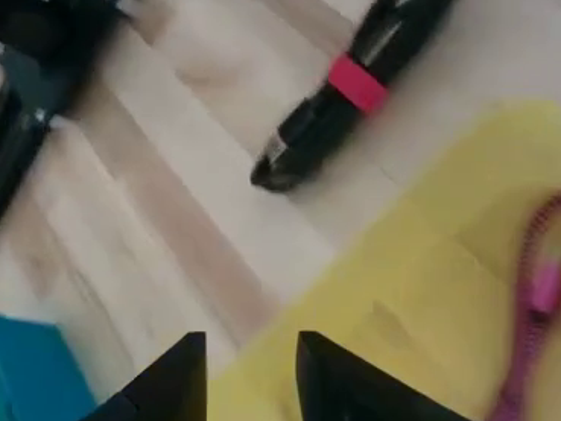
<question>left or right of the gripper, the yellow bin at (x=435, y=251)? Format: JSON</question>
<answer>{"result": "right"}</answer>
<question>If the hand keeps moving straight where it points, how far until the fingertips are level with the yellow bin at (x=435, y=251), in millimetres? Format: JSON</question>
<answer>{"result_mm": 118}</answer>
